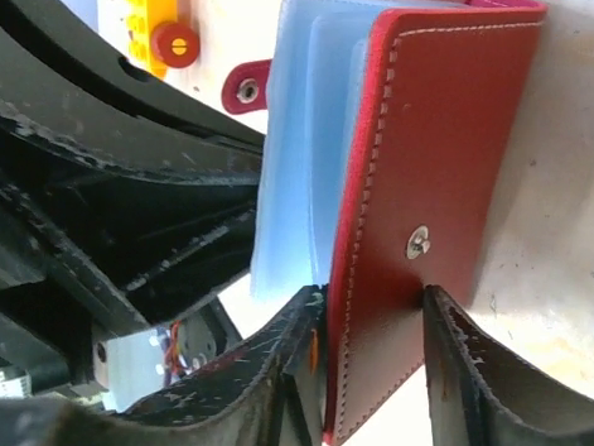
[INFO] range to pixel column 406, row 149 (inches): 4
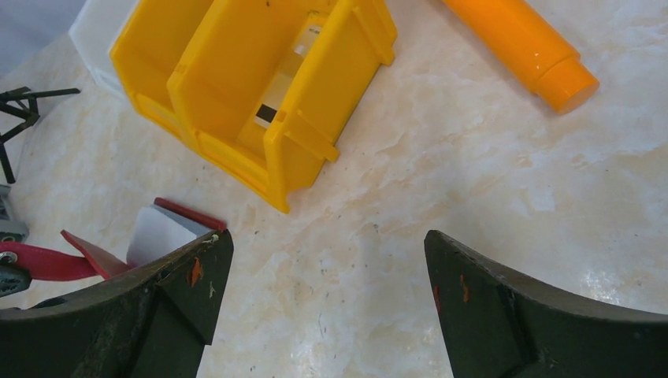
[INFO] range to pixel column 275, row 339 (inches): 10
